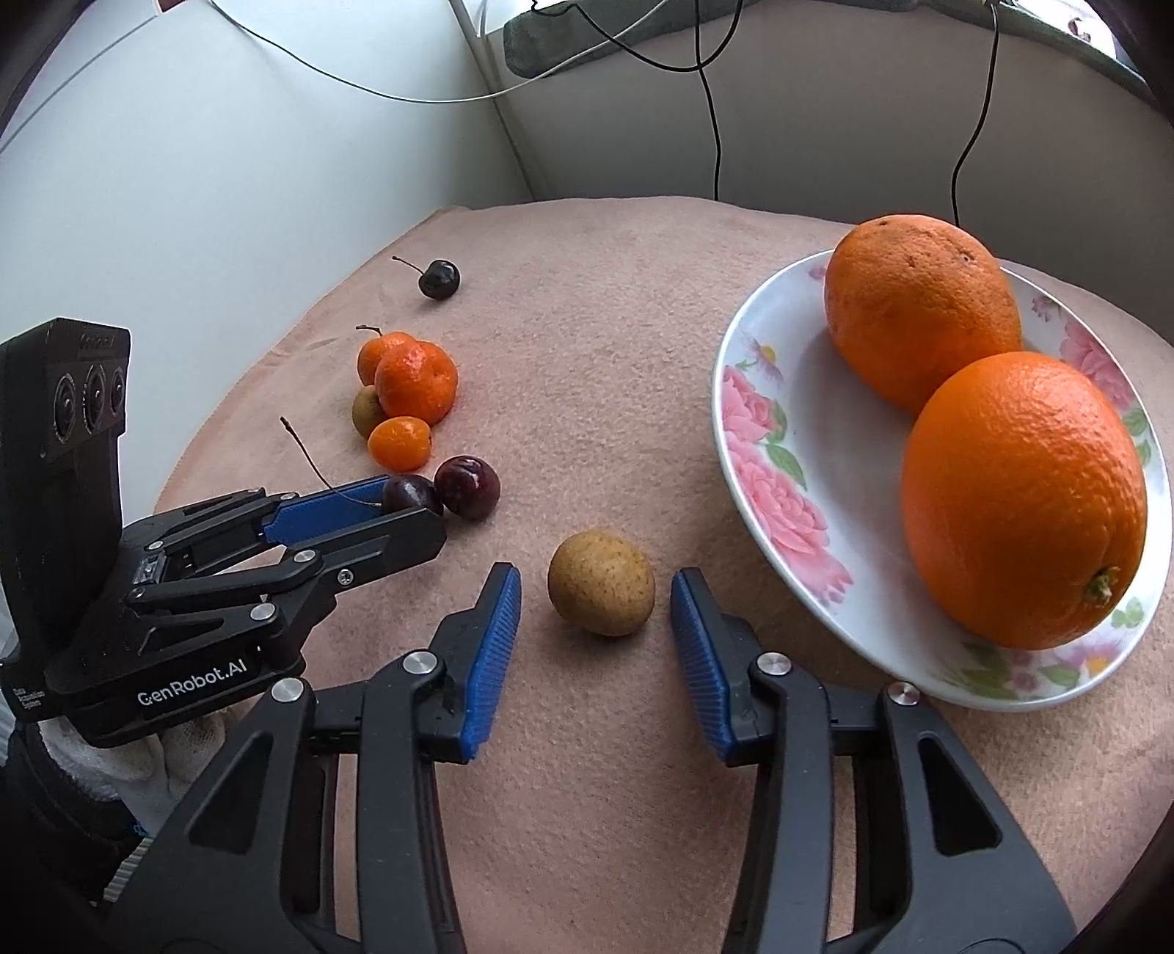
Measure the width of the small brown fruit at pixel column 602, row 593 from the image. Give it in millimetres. 30mm
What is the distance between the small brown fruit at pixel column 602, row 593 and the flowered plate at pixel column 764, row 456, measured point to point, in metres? 0.056m
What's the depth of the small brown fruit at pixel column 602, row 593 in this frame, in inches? 4.3in
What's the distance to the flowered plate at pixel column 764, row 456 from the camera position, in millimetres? 116mm
